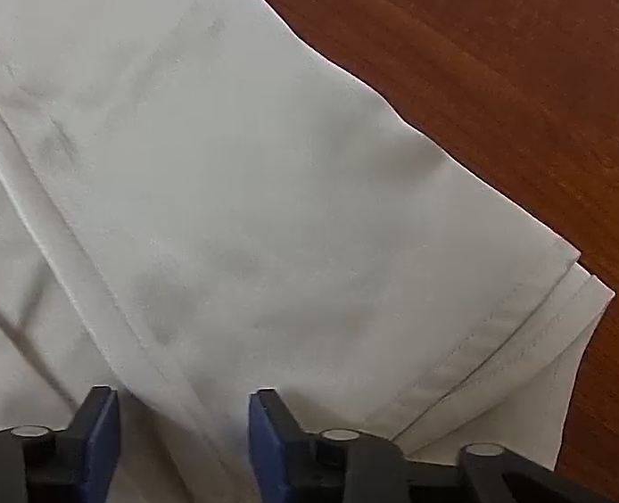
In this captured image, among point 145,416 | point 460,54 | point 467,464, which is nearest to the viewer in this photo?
point 467,464

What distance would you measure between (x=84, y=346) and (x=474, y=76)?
184 millimetres

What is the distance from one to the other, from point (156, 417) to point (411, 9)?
0.20 metres

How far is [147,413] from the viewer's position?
0.504 ft

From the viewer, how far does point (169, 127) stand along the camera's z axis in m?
0.19

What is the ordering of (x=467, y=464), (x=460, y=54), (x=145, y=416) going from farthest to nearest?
(x=460, y=54)
(x=145, y=416)
(x=467, y=464)

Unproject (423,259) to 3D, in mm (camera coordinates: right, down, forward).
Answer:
(31, 2, 184)

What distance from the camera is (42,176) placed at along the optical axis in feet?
0.63

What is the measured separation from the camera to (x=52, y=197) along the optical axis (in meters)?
0.19

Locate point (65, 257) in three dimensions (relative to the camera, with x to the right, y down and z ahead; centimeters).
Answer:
(-6.7, 0.2, 17.9)

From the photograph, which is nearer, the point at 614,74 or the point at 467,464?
the point at 467,464

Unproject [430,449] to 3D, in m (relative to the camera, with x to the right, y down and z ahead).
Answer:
(0.033, 0.050, 0.168)

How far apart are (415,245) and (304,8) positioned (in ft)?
0.38

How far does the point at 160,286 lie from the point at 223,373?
27 millimetres

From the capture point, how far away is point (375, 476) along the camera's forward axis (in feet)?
0.29

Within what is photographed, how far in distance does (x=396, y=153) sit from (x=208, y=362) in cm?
8.1

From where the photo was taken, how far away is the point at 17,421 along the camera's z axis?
0.534 feet

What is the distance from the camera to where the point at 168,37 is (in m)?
0.22

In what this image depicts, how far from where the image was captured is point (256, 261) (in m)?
0.18

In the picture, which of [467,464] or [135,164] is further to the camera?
[135,164]

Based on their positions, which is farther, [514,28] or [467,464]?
[514,28]

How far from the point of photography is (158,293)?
0.17m

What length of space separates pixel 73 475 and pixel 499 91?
228 mm
